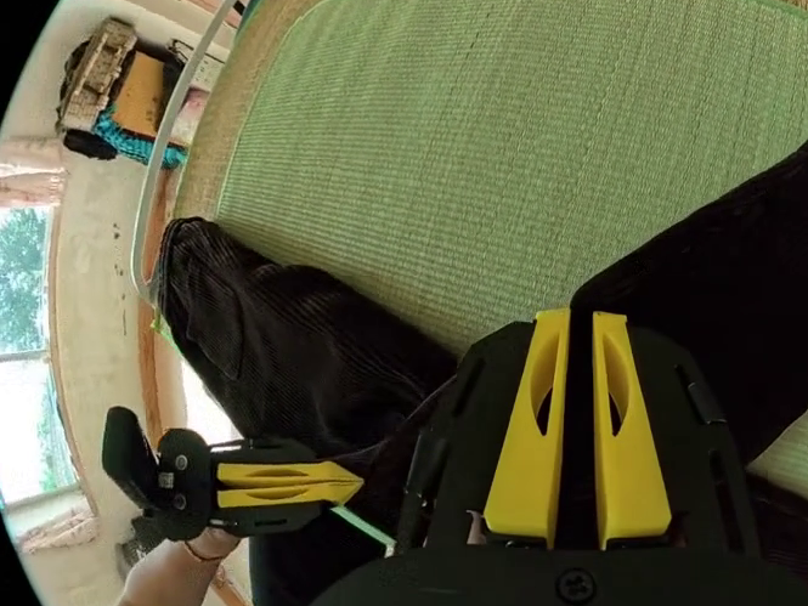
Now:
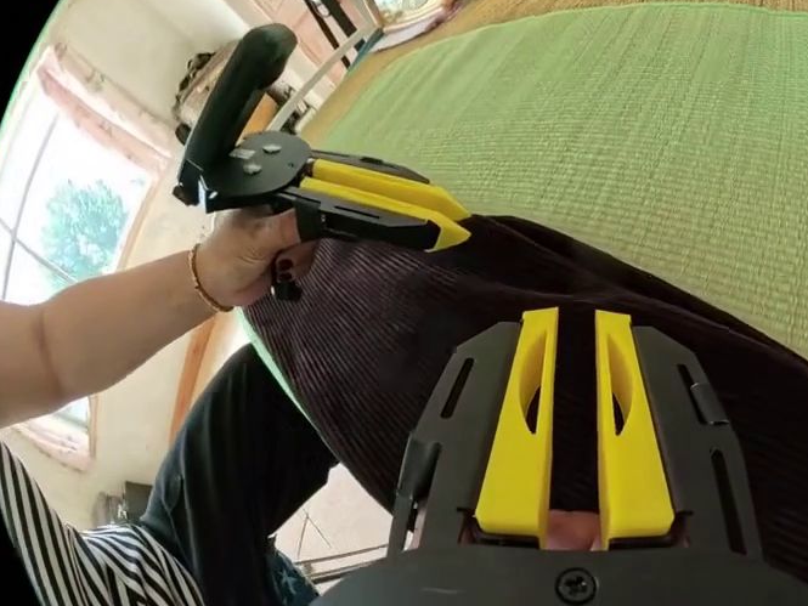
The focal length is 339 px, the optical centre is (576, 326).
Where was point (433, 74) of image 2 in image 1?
[376, 55]
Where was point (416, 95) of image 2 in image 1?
[358, 95]
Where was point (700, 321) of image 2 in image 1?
[770, 505]
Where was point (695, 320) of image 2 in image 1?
[768, 505]
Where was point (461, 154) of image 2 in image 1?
[481, 254]
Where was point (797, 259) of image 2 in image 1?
out of view
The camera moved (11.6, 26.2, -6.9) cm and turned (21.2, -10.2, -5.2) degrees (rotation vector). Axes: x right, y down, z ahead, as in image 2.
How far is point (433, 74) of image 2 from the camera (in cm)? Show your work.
Match in image 1: (376, 55)
Lens distortion: too large to triangulate
Estimated depth ≈ 51.3 cm
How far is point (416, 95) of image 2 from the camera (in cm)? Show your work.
Match in image 1: (358, 95)
Lens distortion: too large to triangulate
Estimated depth ≈ 50.3 cm
